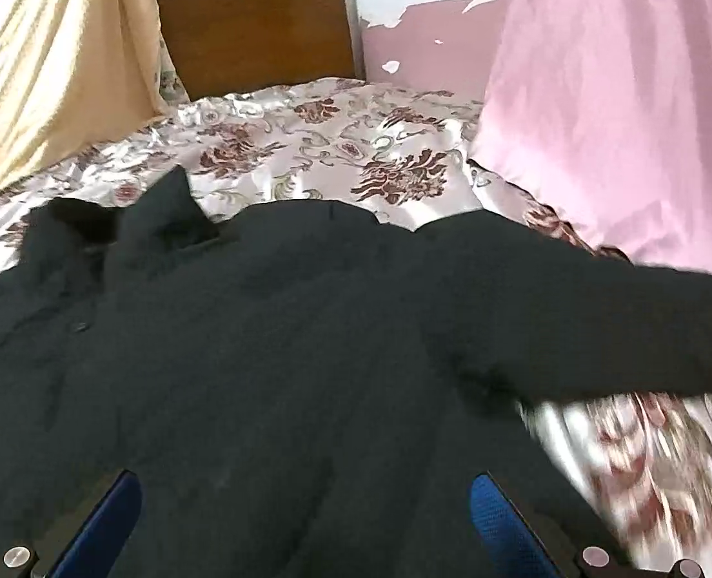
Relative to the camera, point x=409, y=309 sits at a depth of 26cm.
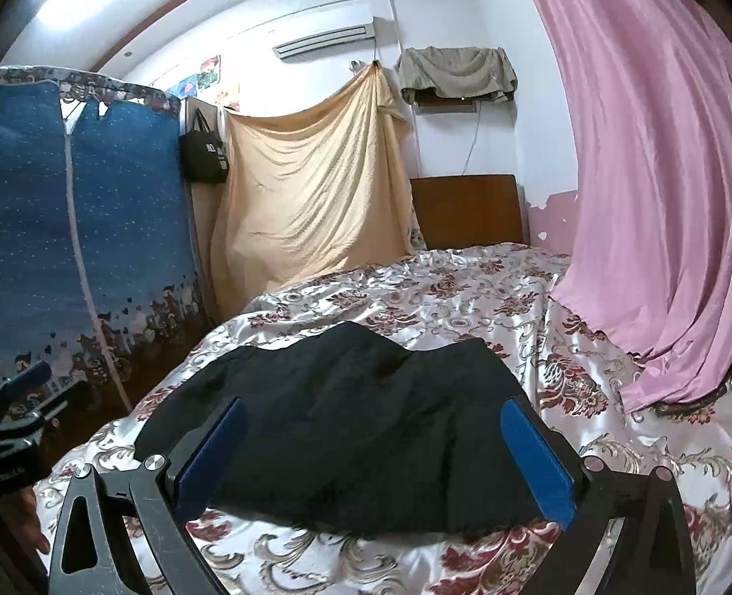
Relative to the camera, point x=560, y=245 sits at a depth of 136cm.
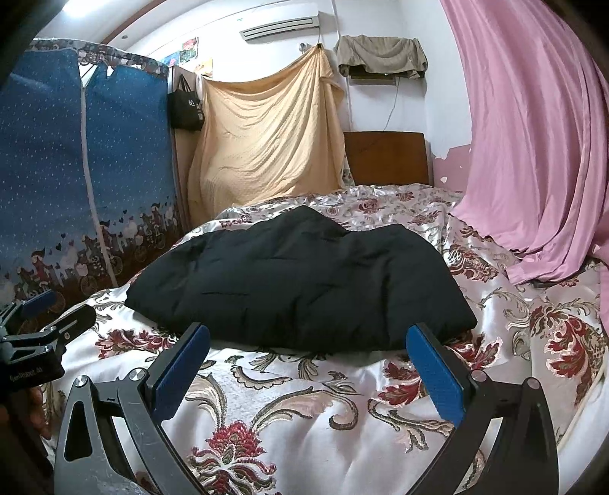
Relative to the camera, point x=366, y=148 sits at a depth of 176cm.
